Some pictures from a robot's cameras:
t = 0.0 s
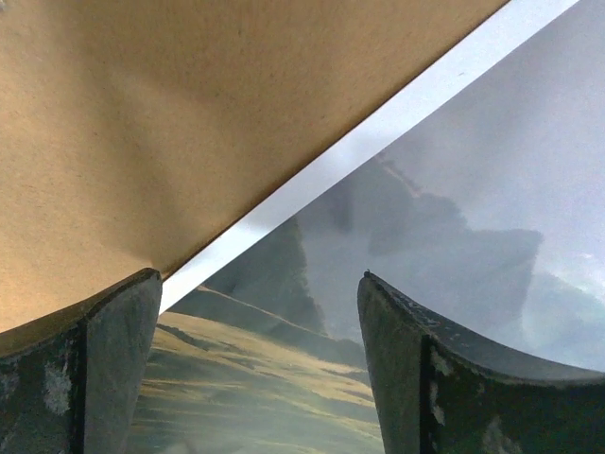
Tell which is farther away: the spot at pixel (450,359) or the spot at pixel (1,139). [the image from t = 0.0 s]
spot at pixel (1,139)
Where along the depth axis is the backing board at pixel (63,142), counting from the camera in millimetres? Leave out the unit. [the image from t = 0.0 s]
109
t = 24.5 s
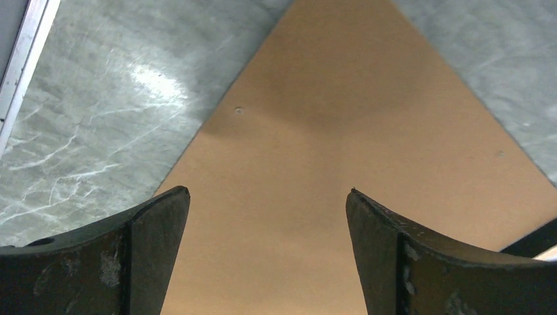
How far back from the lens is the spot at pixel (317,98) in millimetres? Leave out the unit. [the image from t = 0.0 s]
115
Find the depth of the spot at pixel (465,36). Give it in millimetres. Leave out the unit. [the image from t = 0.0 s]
111
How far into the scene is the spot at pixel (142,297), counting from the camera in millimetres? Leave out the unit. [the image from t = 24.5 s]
99
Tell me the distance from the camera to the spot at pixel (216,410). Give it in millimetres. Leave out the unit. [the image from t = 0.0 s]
262
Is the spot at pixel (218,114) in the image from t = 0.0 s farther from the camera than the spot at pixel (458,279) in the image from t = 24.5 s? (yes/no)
Yes.
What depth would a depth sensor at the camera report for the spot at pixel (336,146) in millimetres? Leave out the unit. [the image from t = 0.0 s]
128
